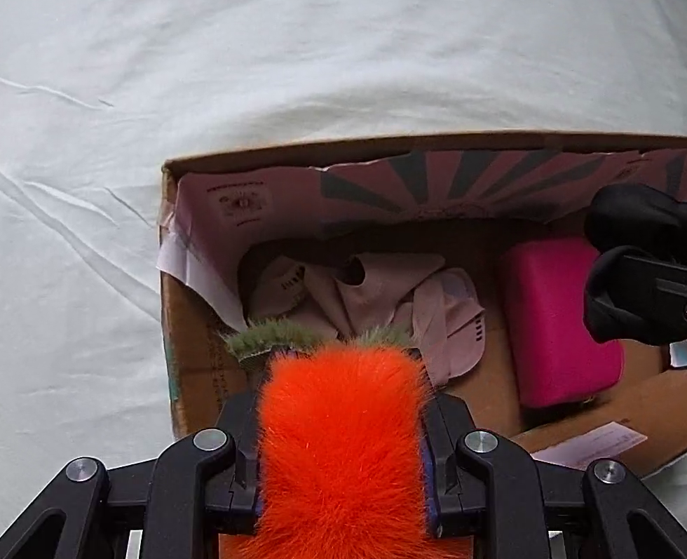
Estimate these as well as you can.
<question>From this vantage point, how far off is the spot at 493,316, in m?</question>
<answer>0.280 m.</answer>
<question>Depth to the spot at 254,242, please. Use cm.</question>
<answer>26.2 cm.</answer>
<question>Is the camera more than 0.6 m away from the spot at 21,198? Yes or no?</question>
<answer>No.</answer>
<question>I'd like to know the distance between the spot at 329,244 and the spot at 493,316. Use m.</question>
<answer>0.121 m.</answer>
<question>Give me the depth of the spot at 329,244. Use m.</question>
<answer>0.282 m.</answer>
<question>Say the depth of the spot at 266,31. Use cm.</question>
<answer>36.6 cm.</answer>
